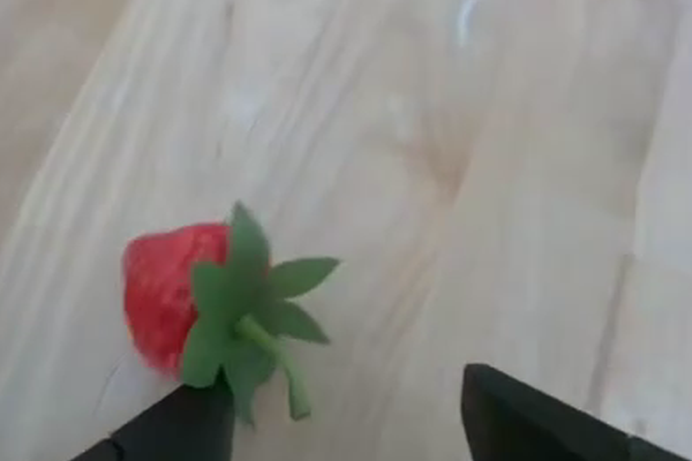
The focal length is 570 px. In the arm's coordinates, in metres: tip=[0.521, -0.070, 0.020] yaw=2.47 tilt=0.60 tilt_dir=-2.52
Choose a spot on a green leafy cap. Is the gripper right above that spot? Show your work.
Green leafy cap: pixel (233, 294)
Going straight down, the gripper lands at: (332, 399)
Error right in the image ~ -0.024 m
Error up in the image ~ 0.018 m
Image right, in the arm's axes = (cos(yaw), sin(yaw)) = (cos(2.47), sin(2.47)) = (-0.783, 0.622)
Image up, in the arm's axes = (-sin(yaw), cos(yaw)) = (-0.622, -0.783)
Move = error right * image right + error up * image up = -0.024 * (-0.783, 0.622) + 0.018 * (-0.622, -0.783) = (0.008, -0.029) m
New position = tip + move = (0.521, -0.070) + (0.008, -0.029) = (0.529, -0.099) m
Length of the move = sqrt(0.008**2 + (-0.029)**2) = 0.030 m
Lined up (within 0.02 m)? 0.030 >= 0.02, so no
